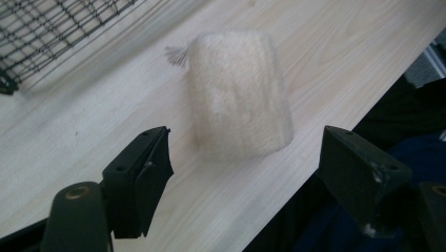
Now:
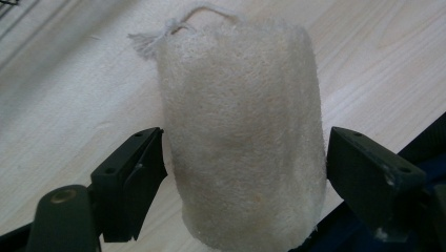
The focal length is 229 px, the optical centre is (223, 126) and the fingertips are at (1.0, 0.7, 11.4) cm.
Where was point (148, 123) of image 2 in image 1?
[171, 106]
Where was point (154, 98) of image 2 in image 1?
[176, 89]
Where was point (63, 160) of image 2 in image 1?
[108, 130]
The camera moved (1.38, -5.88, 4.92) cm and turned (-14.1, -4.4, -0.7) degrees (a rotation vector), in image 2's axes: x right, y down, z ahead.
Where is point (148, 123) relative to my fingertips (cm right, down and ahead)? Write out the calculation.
Same point in image 1: (171, 106)
Lens distortion: small
With the camera's turn undone = (171, 106) rotated by (14.1, 4.4, 0.7) degrees = (188, 47)
Parallax in y = 47 - 123 = -76 px
Pixels from centre = 47 - 126 = -79 px
Depth = (focal length * move down - pixels from centre * move ahead) / parallax = (229 * (-5.88) - (-79) * 4.92) / (-76) = (-1346.52 - (-388.68)) / (-76) = -957.84 / (-76) = 12.6 cm
Right of the camera = (x - centre x) * depth / focal length = (148 - 223) * 12.6 / 229 = -4.1 cm
Down from the camera = (y - centre y) * depth / focal length = (123 - 126) * 12.6 / 229 = -0.2 cm
Offset = (right, down, depth) - fingertips = (-4.1, -0.2, 12.6) - (1.0, 0.7, 11.4) = (-5.1, -0.9, 1.2) cm
If I closed now, would that point be between the fingertips? no
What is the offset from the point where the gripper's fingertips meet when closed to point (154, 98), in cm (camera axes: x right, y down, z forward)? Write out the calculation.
Same point in image 1: (176, 89)
Lens distortion: small
With the camera's turn undone = (176, 89) rotated by (14.1, 4.4, 0.7) degrees = (192, 28)
Parallax in y = 28 - 98 = -70 px
Pixels from centre = 28 - 126 = -98 px
Depth = (focal length * move down - pixels from centre * move ahead) / parallax = (229 * (-5.88) - (-98) * 4.92) / (-70) = (-1346.52 - (-482.16)) / (-70) = -864.36 / (-70) = 12.3 cm
Right of the camera = (x - centre x) * depth / focal length = (154 - 223) * 12.3 / 229 = -3.7 cm
Down from the camera = (y - centre y) * depth / focal length = (98 - 126) * 12.3 / 229 = -1.5 cm
Offset = (right, down, depth) - fingertips = (-3.7, -1.5, 12.3) - (1.0, 0.7, 11.4) = (-4.7, -2.2, 0.9) cm
If I closed now, would that point be between the fingertips? no
